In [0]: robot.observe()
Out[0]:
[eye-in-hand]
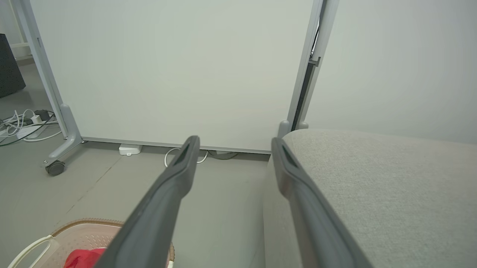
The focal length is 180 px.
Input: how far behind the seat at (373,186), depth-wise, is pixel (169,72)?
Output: roughly 38.6 centimeters
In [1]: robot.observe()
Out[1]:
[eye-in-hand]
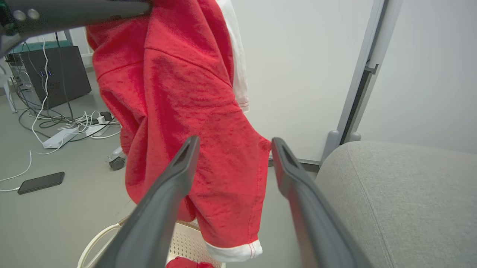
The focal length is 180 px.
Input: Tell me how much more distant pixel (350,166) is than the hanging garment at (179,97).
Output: roughly 25.7 centimeters
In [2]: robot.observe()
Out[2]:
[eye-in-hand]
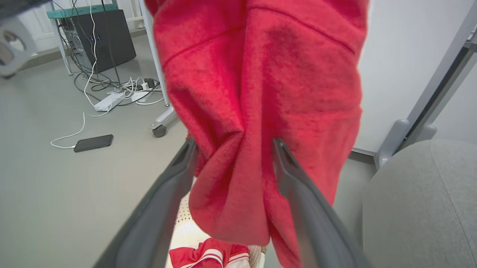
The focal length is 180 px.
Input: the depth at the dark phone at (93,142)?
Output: roughly 85.5 centimeters
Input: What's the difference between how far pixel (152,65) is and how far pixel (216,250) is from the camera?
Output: roughly 138.6 centimeters
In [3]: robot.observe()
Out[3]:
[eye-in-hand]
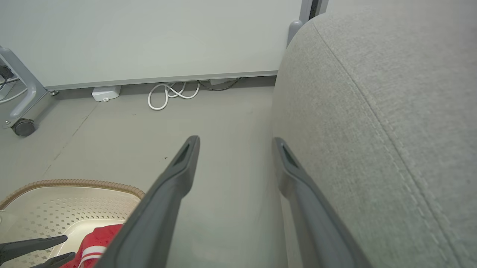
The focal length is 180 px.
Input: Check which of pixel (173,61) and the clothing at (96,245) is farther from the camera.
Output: pixel (173,61)
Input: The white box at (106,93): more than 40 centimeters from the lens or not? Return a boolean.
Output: true
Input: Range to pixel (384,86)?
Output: roughly 13.8 centimeters
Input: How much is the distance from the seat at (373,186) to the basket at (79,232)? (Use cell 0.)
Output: roughly 61.9 centimeters
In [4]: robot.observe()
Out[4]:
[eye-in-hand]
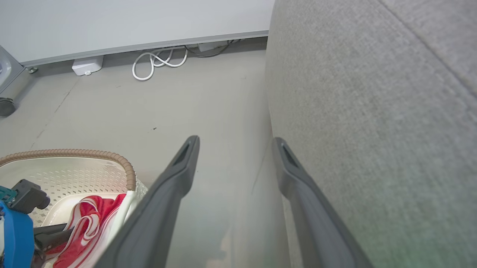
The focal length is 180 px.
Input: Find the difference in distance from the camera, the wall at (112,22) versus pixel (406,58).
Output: roughly 43.4 centimeters
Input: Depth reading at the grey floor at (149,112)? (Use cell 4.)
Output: roughly 51.5 centimeters
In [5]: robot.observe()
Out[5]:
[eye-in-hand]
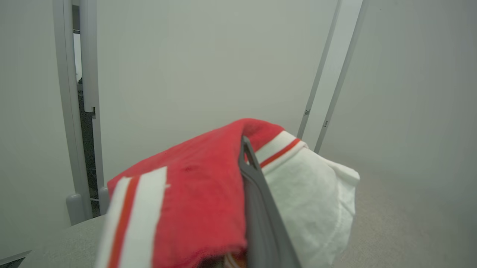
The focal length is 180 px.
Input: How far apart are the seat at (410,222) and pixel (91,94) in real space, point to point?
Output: roughly 86.1 centimeters
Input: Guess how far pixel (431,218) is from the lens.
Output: roughly 47.0 centimeters
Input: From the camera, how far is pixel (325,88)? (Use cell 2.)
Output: roughly 9.9 centimeters
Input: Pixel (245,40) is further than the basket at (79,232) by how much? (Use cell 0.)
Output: roughly 20.0 centimeters
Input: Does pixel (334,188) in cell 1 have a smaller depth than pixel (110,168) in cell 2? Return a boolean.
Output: true
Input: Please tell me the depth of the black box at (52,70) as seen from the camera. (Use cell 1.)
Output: roughly 139.3 centimeters
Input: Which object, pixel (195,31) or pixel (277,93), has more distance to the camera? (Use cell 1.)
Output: pixel (277,93)
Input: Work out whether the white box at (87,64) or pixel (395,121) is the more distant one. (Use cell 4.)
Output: the white box at (87,64)
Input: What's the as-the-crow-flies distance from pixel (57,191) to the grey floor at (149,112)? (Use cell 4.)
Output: roughly 26.7 centimeters
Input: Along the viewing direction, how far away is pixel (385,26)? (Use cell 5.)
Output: roughly 69.5 centimeters
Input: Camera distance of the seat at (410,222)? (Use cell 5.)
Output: roughly 43.7 centimeters
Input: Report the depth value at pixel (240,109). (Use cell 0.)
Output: roughly 73.7 centimeters
